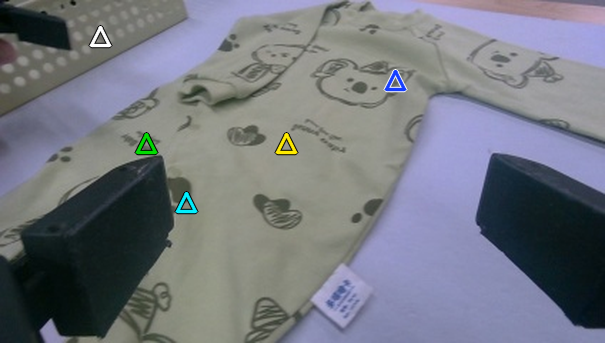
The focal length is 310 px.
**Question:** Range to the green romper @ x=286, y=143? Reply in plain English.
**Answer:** Approximately 23.7 cm.

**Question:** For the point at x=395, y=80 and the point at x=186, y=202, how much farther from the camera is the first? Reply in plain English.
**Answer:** The gap is 6.6 cm.

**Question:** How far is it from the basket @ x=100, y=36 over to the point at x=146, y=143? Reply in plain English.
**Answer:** That's roughly 20.4 cm.

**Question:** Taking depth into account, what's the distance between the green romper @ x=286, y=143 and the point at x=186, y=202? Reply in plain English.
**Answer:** Estimated: 8.4 cm.

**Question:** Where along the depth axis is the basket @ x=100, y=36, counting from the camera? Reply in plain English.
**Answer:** That's 36.4 cm.

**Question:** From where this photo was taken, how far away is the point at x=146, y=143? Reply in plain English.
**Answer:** Looks like 25.7 cm.

